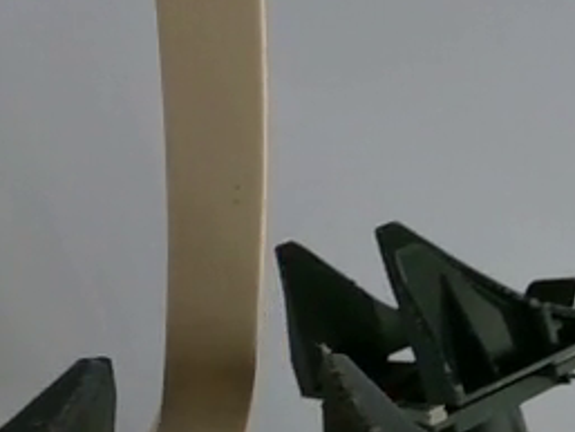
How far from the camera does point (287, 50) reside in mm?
748

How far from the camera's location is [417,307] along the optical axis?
0.379 metres

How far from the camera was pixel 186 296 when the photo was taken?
14.9cm

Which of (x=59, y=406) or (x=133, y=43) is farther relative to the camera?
(x=133, y=43)

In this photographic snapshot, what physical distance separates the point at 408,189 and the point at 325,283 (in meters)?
0.325

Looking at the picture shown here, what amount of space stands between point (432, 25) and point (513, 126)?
0.110m

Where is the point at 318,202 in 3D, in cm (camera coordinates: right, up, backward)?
(2.6, 1.1, -77.8)

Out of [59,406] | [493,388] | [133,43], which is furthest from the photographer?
[133,43]

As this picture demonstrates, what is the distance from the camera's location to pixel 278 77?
754 millimetres

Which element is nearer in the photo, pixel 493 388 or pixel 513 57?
pixel 493 388

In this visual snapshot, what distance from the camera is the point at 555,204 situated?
0.783 metres

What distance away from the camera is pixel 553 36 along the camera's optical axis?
75.1 centimetres

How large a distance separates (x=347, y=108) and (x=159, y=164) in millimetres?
171

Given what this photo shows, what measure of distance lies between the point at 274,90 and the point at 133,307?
0.238 meters

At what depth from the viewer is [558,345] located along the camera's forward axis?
1.306 ft

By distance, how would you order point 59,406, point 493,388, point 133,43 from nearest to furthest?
point 59,406
point 493,388
point 133,43

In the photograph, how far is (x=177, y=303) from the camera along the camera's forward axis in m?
0.149

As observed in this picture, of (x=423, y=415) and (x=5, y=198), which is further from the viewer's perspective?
(x=5, y=198)

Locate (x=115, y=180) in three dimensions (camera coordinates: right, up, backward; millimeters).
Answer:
(-155, 32, -778)

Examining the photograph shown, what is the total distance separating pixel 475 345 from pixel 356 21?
1.363 feet

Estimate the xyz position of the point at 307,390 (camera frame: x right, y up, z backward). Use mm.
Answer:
(10, -93, -464)

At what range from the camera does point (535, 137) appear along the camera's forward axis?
770 millimetres

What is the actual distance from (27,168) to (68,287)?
0.116 m
